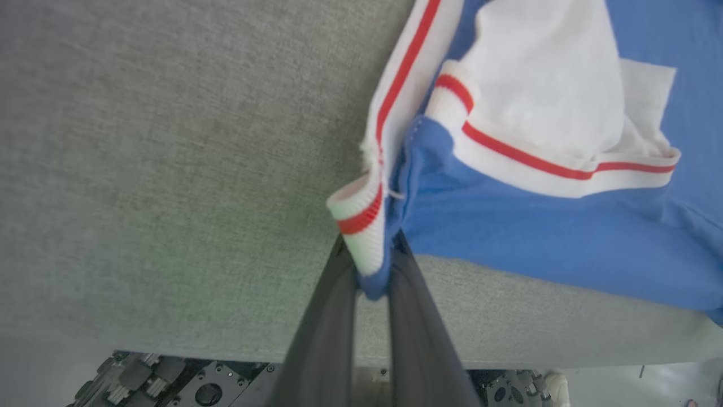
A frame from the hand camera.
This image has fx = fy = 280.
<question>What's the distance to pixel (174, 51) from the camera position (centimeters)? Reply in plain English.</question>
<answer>Pixel (174, 51) sits about 8.0 centimeters away.</answer>
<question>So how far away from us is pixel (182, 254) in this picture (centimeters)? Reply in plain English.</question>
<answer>Around 9.8 centimeters.</answer>
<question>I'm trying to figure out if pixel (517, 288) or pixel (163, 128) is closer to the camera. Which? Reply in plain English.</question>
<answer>Pixel (163, 128), it seems.</answer>
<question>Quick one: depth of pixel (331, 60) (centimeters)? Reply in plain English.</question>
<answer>About 9.2 centimeters.</answer>
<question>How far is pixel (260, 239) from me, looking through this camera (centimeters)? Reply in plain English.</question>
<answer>10.4 centimeters or so.</answer>
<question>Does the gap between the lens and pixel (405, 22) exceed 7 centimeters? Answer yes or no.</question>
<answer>yes</answer>
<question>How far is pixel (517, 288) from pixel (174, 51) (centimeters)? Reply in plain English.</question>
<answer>Straight line: 19.8 centimeters.</answer>
